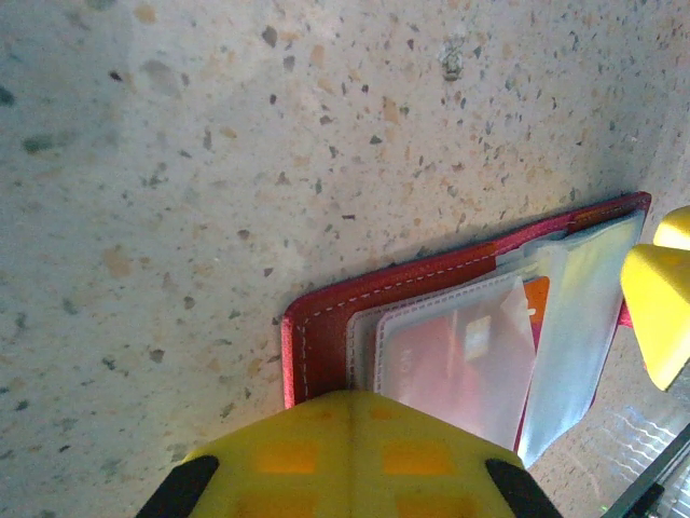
[INFO] the surface at (281, 247) distance from viewpoint: 7.4 cm
[INFO] the surface at (644, 59) ↔ the surface at (264, 302) distance: 14.3 cm
[INFO] farther object (the surface at (590, 382) | the surface at (330, 55)): the surface at (590, 382)
[INFO] the surface at (332, 257) observed depth: 8.1 cm
[INFO] farther of the surface at (264, 302) and the surface at (644, 59): the surface at (644, 59)
[INFO] the surface at (177, 291) z-depth: 6.5 cm
